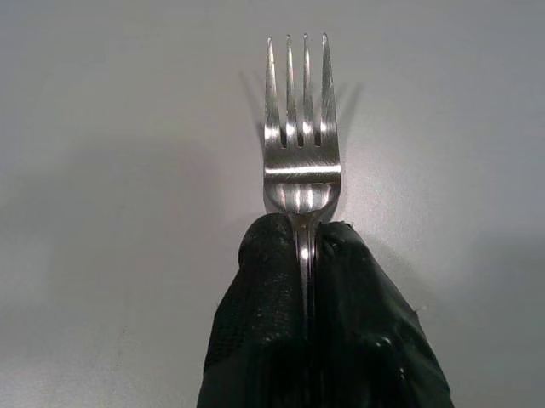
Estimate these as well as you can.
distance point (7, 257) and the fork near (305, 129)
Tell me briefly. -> It's about 110 mm.
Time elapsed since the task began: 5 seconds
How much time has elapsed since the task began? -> 5 seconds
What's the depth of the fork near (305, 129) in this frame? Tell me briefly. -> It's 120 mm away.
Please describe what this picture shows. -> The picture shows a shiny metal fork held upright between two dark gripper fingers against a plain grey surface.
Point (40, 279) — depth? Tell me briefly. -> 110 mm from the camera.
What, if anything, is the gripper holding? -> The gripper is holding a metal fork.
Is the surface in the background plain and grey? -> Yes, the background surface is plain and grey.
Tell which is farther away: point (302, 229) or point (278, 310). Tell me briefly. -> I'd go with point (302, 229).
